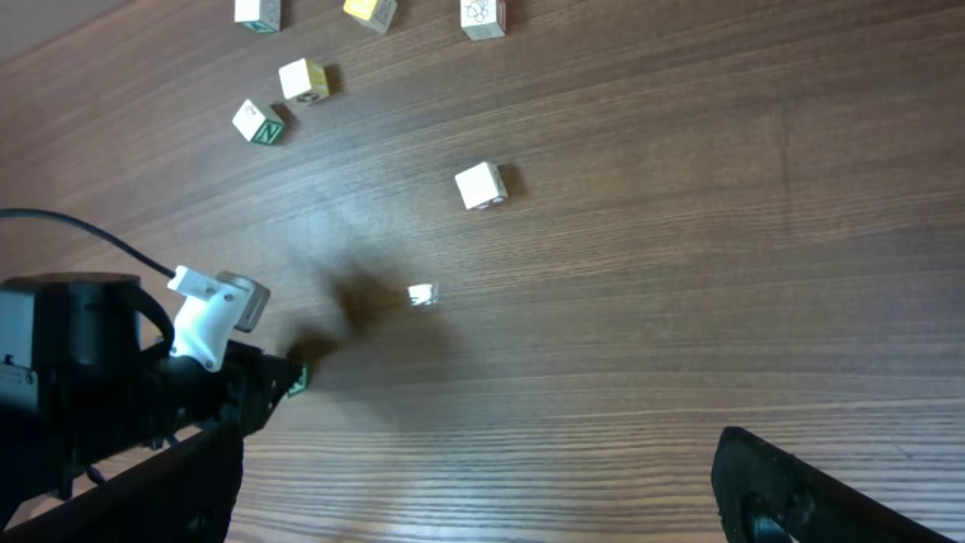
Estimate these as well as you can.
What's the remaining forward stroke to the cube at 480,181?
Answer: about 13 in
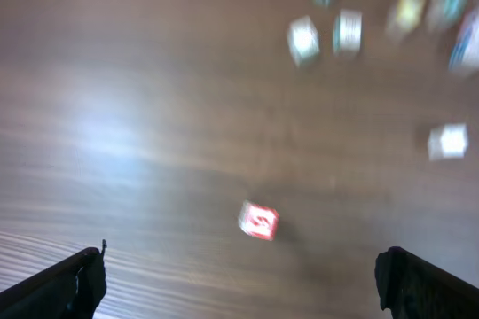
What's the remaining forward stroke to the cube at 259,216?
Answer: about 7 in
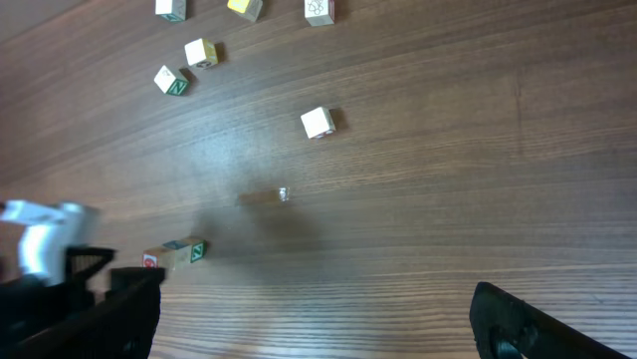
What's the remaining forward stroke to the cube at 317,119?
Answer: about 13 in
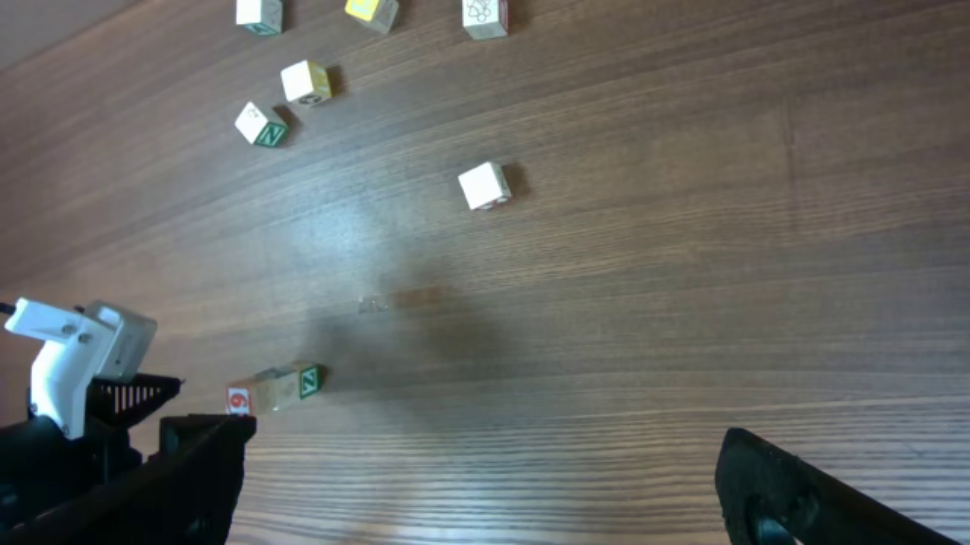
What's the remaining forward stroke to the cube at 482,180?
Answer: about 13 in
